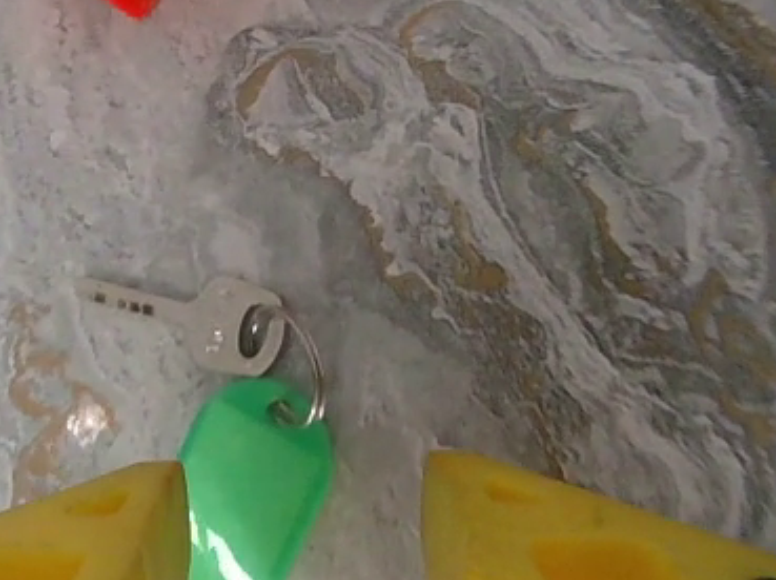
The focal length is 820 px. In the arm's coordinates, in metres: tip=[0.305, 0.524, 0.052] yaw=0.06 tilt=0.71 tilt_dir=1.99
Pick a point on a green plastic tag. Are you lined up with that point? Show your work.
Green plastic tag: pixel (259, 469)
Going straight down, the gripper lands at: (356, 469)
Offset right in the image ≈ -0.013 m
Offset up in the image ≈ 0.000 m
Image right, in the arm's axes = (cos(yaw), sin(yaw)) = (cos(0.06), sin(0.06)) = (0.998, 0.060)
Image up, in the arm's axes = (-sin(yaw), cos(yaw)) = (-0.060, 0.998)
Move = offset right × image right + offset up × image up = -0.013 × (0.998, 0.060) + 0.000 × (-0.060, 0.998) = (-0.013, -0.001) m
Goal = tip + move = (0.305, 0.524) + (-0.013, -0.001) = (0.292, 0.523) m
Distance to move = √((-0.013)² + (-0.001)²) = 0.013 m
Lined up (within 0.02 m)? 0.013 < 0.02, so yes
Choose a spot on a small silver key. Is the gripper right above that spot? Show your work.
Small silver key: pixel (226, 341)
Going straight down, the gripper lands at: (356, 469)
Offset right in the image ≈ -0.019 m
Offset up in the image ≈ 0.018 m
Image right, in the arm's axes = (cos(yaw), sin(yaw)) = (cos(0.06), sin(0.06)) = (0.998, 0.060)
Image up, in the arm's axes = (-sin(yaw), cos(yaw)) = (-0.060, 0.998)
Move = offset right × image right + offset up × image up = -0.019 × (0.998, 0.060) + 0.018 × (-0.060, 0.998) = (-0.020, 0.017) m
Goal = tip + move = (0.305, 0.524) + (-0.020, 0.017) = (0.285, 0.541) m
Distance to move = √((-0.020)² + 0.017²) = 0.026 m
Lined up (within 0.02 m)? 0.026 ≥ 0.02, so no
